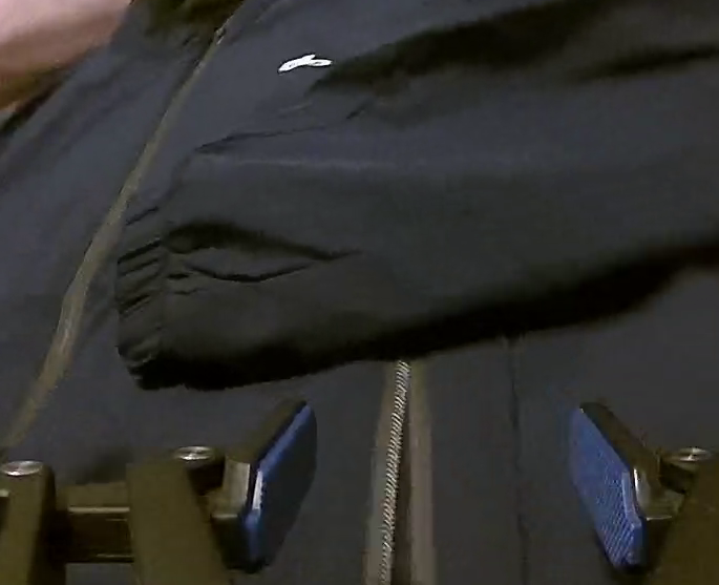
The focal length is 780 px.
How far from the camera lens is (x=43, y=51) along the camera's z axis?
676mm

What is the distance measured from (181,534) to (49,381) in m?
0.240

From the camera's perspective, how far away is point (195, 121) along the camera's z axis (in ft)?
1.360

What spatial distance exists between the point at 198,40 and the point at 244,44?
79 millimetres

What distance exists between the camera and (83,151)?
466 mm

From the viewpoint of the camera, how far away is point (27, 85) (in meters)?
0.715

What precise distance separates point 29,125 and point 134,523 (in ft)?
1.631

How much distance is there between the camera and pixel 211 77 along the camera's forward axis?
0.457 meters

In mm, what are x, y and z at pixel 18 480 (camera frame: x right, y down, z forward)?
(-42, 23, 88)

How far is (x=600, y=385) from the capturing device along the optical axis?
0.589 ft

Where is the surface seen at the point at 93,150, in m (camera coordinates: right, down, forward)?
(-0.165, -0.085, 0.459)

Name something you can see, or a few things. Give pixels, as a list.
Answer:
- dark zip-up jacket [324, 468]

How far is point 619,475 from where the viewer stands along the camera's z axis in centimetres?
9.7

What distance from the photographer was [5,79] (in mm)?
708
